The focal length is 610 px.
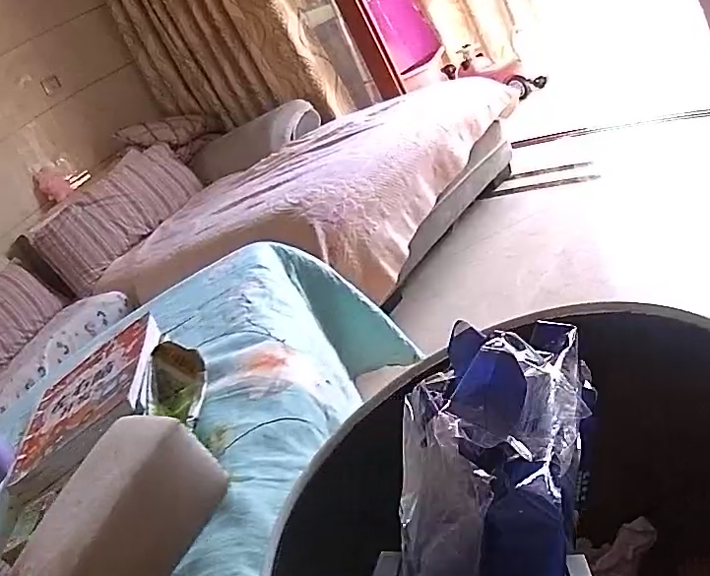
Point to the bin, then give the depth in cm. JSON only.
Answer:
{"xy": [627, 546], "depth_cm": 25.4}

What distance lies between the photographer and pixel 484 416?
0.396ft

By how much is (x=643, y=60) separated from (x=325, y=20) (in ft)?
5.04

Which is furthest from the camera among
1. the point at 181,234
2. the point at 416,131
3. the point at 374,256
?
the point at 181,234

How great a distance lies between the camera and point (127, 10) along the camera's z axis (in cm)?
266.6

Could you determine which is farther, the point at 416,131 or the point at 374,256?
the point at 416,131

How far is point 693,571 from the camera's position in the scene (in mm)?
230

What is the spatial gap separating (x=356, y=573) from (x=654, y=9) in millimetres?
3312

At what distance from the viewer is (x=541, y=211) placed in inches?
66.49

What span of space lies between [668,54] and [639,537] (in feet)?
9.69

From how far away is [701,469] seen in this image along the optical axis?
21.9 cm

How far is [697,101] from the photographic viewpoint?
1.94 metres

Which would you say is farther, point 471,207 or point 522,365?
point 471,207

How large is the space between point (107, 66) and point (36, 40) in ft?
1.39

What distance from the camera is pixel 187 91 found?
283.8 centimetres

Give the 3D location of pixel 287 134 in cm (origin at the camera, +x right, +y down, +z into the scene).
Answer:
(-27.8, -60.4, 232.7)

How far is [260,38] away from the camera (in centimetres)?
242.8

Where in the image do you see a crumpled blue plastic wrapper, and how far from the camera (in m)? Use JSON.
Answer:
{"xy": [499, 487], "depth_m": 0.103}

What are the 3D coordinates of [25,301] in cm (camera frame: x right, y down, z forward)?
(-128.8, -1.2, 211.7)
